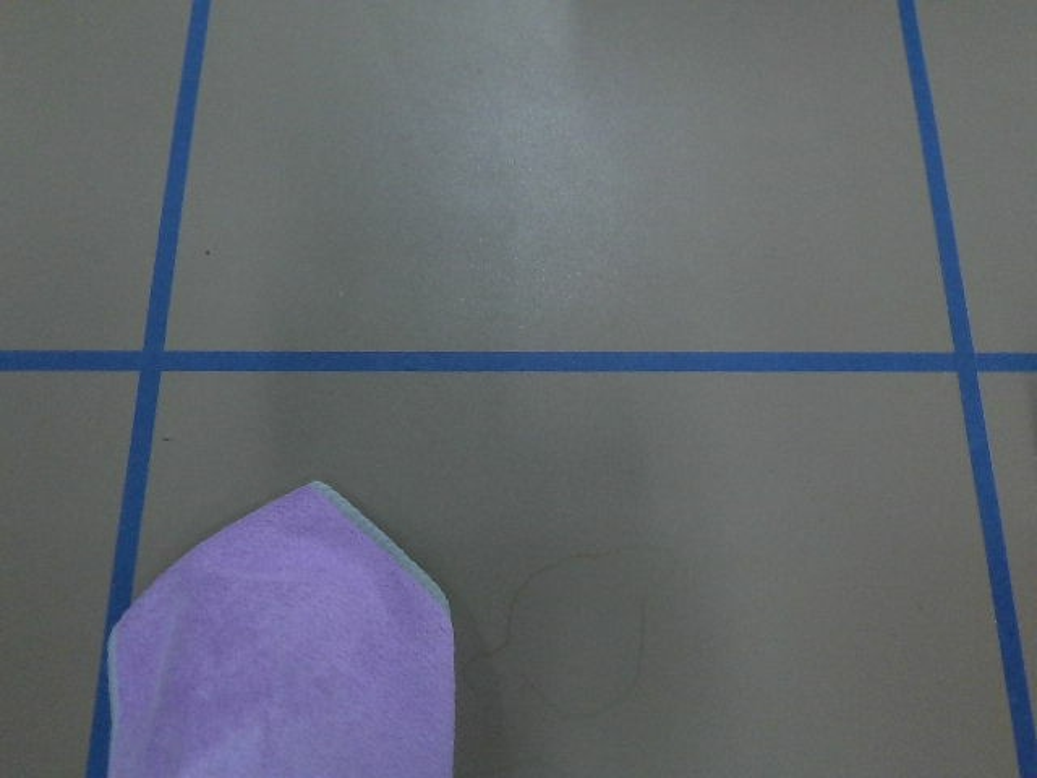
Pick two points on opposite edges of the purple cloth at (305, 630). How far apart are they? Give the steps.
Real span ≈ 14.3 cm
Edge pixels: (115, 630), (451, 630)
Apparent span = 451 - 115 = 336 px
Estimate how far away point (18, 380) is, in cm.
35.6
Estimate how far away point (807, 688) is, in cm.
33.3
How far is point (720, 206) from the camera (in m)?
0.392
